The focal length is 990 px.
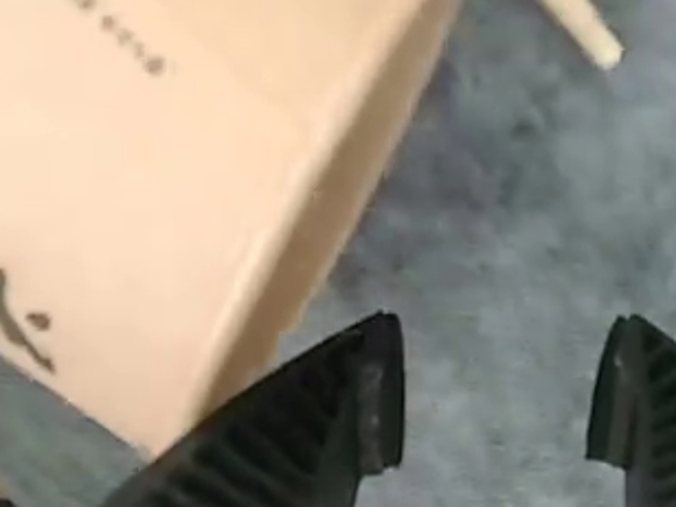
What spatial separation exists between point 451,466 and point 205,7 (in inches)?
5.25

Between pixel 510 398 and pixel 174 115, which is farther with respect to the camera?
pixel 510 398

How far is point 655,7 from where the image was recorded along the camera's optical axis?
0.515ft

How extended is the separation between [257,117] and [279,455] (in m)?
0.036

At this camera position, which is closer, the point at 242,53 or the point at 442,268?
the point at 242,53

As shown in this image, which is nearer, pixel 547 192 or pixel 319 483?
pixel 319 483

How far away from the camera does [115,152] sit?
0.345 feet

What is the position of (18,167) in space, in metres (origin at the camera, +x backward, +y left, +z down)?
(-0.108, 0.033, -0.009)

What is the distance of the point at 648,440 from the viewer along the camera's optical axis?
0.110 meters

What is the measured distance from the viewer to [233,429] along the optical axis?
0.360 ft

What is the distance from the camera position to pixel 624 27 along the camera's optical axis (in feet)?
0.522

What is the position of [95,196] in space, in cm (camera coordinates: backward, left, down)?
(-10.7, 2.5, -0.6)

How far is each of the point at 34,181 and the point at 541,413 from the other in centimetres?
12.6

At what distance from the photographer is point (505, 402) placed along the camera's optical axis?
0.662 feet

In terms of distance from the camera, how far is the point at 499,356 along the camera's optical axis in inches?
7.71

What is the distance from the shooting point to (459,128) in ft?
0.558

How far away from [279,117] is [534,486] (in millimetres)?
137

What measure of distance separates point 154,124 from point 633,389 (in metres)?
0.064

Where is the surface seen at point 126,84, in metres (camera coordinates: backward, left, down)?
(-0.104, 0.022, -0.017)

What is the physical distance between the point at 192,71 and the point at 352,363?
0.139 ft

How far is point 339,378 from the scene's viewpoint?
0.123 meters
